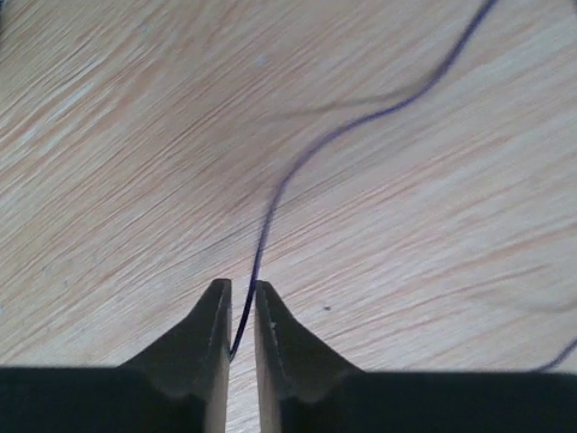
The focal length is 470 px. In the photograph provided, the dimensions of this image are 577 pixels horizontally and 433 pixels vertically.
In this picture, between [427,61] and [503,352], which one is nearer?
[427,61]

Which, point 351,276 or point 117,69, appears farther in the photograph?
point 351,276

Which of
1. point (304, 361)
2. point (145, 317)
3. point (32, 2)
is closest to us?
point (304, 361)

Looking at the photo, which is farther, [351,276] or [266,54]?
[351,276]

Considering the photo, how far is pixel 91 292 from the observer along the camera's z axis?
0.592ft

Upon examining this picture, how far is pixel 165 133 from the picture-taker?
6.48 inches

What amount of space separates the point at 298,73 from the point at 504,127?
0.240 feet

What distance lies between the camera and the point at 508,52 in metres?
0.161

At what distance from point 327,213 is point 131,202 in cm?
7.3

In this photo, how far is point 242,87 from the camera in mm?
161

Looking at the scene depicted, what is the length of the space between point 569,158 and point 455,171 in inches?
1.55

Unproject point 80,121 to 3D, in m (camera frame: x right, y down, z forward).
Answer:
(-0.074, -0.034, 0.163)

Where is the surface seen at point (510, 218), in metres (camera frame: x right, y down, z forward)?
(0.080, 0.001, 0.176)

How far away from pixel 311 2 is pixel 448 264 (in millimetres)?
105

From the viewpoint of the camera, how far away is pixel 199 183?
170mm

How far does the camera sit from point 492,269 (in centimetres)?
18.1

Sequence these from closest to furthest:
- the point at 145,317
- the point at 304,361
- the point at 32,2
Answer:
the point at 304,361
the point at 32,2
the point at 145,317

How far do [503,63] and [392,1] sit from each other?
4.3cm

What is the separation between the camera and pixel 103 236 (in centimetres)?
17.4

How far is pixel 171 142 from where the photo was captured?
0.543 ft

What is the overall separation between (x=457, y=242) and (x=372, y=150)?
48 mm

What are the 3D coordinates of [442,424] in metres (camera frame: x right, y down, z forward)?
(0.011, 0.015, 0.034)

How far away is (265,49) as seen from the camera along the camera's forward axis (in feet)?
0.519
